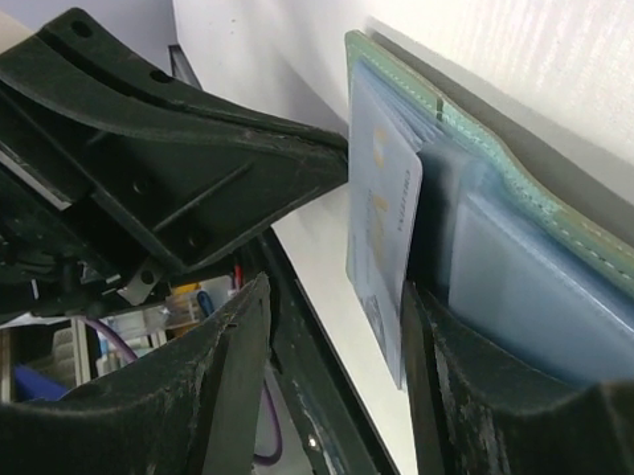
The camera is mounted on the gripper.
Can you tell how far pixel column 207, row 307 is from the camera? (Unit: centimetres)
80.6
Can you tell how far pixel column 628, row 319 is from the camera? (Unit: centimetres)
8.1
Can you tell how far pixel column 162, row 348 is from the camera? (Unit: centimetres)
9.9
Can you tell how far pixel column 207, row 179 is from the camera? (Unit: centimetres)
19.3
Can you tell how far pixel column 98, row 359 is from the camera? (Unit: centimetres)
242.5
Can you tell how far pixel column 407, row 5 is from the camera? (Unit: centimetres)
13.8
